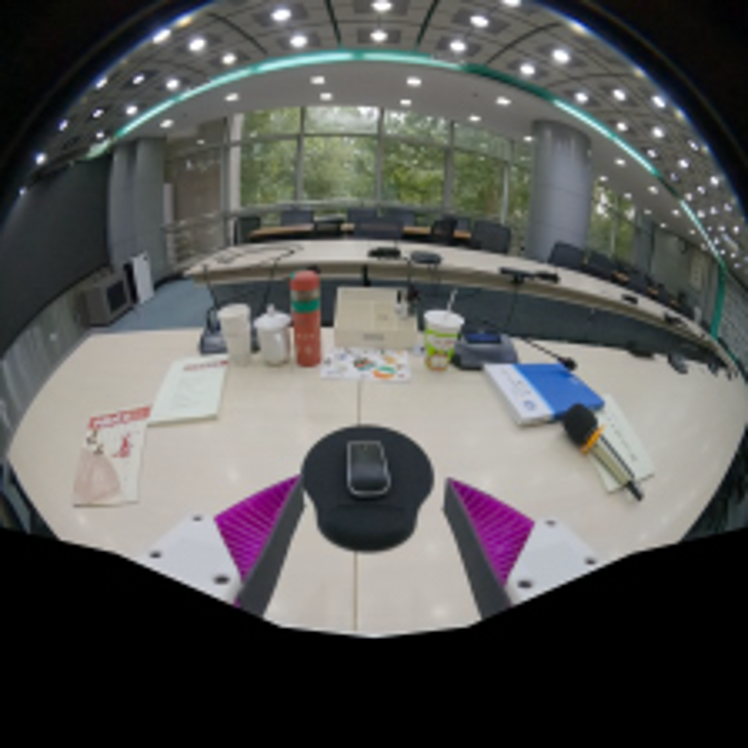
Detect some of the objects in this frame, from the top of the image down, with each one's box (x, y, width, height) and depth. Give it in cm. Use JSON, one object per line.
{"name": "red thermos bottle", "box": [291, 270, 30, 97], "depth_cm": 60.2}
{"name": "beige box", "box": [334, 287, 83, 64], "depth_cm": 80.0}
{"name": "white lidded mug", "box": [254, 304, 37, 60], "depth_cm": 64.0}
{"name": "white paper cup", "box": [217, 304, 33, 30], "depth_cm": 62.5}
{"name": "white paper cup", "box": [424, 311, 40, 60], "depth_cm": 63.2}
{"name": "white paper cup", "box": [224, 331, 26, 36], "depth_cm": 66.4}
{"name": "colorful sticker sheet", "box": [321, 347, 90, 34], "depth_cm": 72.7}
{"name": "white notebook", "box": [150, 354, 77, 70], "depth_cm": 58.8}
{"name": "blue book", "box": [484, 364, 120, 60], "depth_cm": 60.7}
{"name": "black microphone", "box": [561, 404, 83, 97], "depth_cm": 47.1}
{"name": "black mouse pad", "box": [301, 427, 133, 124], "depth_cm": 35.9}

